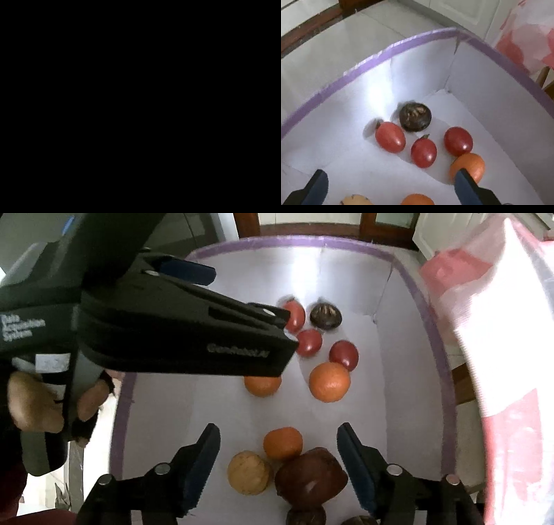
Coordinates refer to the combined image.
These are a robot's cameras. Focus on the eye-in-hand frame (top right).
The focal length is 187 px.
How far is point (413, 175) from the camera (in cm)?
22.1
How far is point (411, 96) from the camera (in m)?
0.241
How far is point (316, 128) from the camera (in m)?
0.167
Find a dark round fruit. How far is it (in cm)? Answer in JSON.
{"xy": [415, 117], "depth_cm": 23.1}
